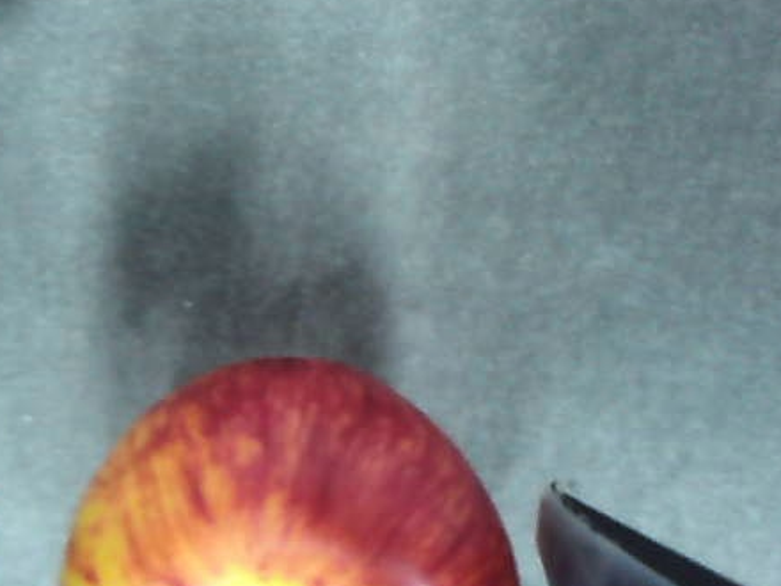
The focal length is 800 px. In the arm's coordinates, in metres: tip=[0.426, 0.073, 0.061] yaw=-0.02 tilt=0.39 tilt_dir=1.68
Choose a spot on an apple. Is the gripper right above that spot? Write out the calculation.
Apple: pixel (293, 570)
Going straight down, the gripper lands at: (272, 508)
Error right in the picture ~ 0.004 m
Error up in the picture ~ -0.005 m
Picture right, in the arm's axes = (cos(yaw), sin(yaw)) = (cos(-0.02), sin(-0.02)) = (1.000, -0.020)
Picture up, in the arm's axes = (-sin(yaw), cos(yaw)) = (0.020, 1.000)
Move = error right * picture right + error up * picture up = 0.004 * (1.000, -0.020) + (-0.005) * (0.020, 1.000) = (0.004, -0.005) m
Target = tip + move = (0.426, 0.073) + (0.004, -0.005) = (0.430, 0.068) m
Distance to move = sqrt(0.004**2 + (-0.005)**2) = 0.006 m
Lined up (within 0.02 m)? 0.006 < 0.02, so yes
